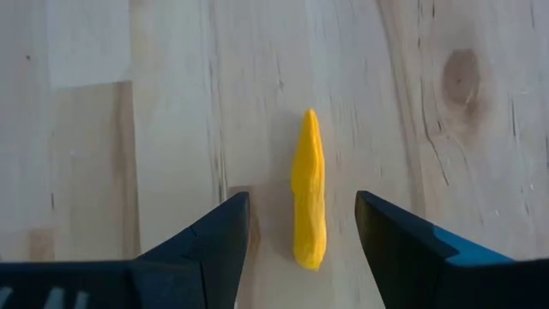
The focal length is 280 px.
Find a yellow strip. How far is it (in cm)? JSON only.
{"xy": [309, 193], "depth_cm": 11.7}
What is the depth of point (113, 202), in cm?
13.3
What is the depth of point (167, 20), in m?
0.137
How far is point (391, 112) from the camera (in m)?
0.125
